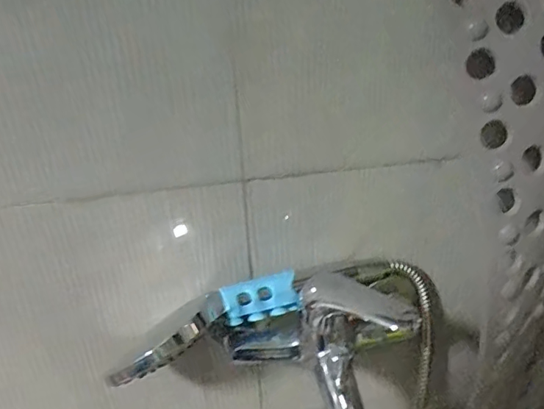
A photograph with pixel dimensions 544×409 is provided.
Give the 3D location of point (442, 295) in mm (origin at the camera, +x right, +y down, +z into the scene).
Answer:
(177, 94, 531)

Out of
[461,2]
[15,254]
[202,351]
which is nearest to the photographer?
[461,2]

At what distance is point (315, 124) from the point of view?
0.418m

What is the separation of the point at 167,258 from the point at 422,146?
0.260 m

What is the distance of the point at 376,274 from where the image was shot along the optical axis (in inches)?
19.17

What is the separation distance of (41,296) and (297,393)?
284mm

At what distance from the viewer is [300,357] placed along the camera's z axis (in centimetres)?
44.9

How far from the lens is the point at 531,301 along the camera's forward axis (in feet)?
1.539

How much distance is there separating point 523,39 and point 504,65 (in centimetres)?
2.2

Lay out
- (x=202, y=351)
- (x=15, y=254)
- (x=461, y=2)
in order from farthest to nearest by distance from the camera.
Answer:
(x=202, y=351) > (x=15, y=254) > (x=461, y=2)

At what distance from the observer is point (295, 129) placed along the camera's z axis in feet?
1.355

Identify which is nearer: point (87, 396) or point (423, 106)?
point (423, 106)

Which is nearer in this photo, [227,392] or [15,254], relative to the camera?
[15,254]

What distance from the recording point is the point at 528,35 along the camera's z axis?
0.384m

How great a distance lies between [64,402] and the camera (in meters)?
0.527

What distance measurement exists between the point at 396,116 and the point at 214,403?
0.351m

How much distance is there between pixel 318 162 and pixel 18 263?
0.274 m

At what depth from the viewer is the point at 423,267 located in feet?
1.723

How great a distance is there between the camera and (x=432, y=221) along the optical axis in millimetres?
509

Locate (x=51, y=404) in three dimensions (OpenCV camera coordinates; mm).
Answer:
(-227, 206, 528)

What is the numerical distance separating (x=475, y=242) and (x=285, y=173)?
219mm

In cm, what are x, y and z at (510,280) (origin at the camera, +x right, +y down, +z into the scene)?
(20.3, 6.5, 43.5)

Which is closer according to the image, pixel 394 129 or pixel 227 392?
pixel 394 129
